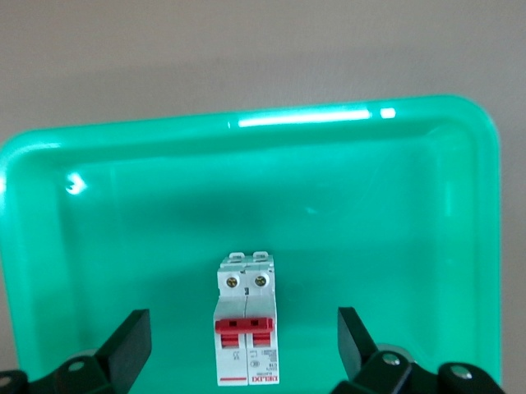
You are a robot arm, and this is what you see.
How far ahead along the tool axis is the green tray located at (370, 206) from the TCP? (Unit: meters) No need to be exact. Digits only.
0.07
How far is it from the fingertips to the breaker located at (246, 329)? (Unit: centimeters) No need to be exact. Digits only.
2
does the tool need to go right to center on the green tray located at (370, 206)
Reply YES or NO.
YES
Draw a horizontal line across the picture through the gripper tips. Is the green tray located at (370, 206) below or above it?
above
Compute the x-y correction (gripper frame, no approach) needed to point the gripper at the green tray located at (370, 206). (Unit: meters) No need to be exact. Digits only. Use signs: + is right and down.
(0.09, -0.05)
